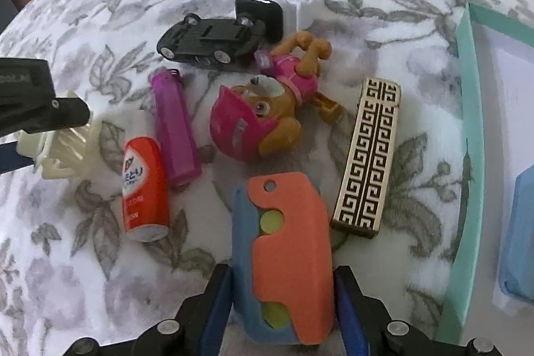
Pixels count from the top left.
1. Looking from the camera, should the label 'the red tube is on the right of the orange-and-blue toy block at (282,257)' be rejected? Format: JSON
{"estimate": "yes"}
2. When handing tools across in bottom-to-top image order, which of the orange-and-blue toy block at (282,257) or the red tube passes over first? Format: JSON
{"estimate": "the orange-and-blue toy block"}
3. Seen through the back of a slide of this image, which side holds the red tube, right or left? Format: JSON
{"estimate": "right"}
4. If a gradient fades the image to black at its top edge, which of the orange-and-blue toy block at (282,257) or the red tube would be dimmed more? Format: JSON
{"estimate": "the red tube"}
